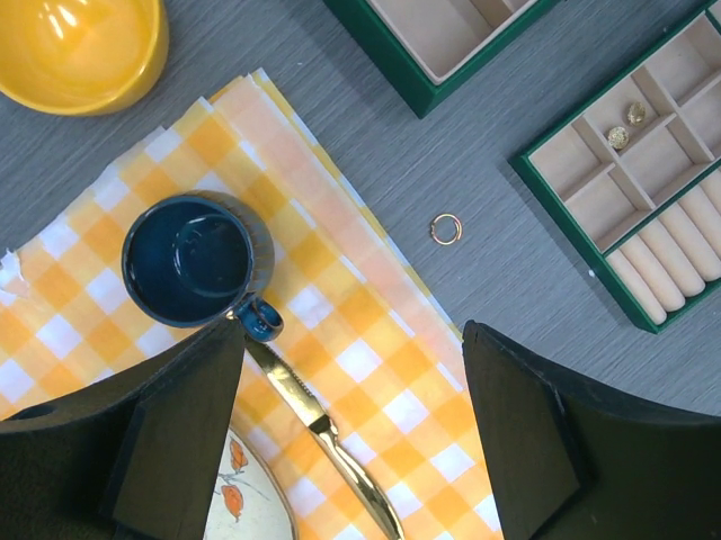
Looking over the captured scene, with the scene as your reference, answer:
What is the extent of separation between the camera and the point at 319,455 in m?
0.33

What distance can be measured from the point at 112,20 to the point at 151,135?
0.238ft

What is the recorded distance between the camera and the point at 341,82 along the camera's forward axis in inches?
11.89

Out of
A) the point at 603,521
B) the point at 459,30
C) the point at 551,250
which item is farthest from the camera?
the point at 551,250

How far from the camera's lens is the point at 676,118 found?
0.956 ft

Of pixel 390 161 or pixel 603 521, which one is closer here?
pixel 603 521

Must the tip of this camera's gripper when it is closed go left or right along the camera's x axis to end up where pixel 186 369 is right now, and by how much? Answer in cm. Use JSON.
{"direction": "left", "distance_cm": 3.6}

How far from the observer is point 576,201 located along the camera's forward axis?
0.30 m

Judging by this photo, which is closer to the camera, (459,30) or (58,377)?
(459,30)

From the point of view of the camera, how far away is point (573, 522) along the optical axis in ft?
0.25

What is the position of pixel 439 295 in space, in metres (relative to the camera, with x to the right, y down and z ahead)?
(0.056, 0.016, 0.318)

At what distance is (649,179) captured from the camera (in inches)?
11.97

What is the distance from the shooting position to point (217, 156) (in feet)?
0.99

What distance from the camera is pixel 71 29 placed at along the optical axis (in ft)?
0.91

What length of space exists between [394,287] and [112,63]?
0.783ft

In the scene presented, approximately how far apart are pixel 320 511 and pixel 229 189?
0.24 m

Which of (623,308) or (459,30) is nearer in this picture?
(459,30)

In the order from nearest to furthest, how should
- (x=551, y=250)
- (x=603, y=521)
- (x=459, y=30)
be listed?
(x=603, y=521), (x=459, y=30), (x=551, y=250)

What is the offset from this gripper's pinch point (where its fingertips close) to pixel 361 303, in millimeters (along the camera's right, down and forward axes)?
(3, 3, 163)

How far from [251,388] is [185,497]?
0.746 ft

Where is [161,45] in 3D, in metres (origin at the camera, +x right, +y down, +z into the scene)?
(-0.116, -0.132, 0.254)

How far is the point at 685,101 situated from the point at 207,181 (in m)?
0.33

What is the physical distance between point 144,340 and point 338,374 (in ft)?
0.46

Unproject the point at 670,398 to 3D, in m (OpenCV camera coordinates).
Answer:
(0.231, 0.095, 0.327)

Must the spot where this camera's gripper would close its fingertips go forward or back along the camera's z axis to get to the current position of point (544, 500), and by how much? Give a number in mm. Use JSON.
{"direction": "back", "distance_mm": 65}

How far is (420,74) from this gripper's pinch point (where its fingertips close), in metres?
0.17

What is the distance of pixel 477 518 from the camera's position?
0.33 metres
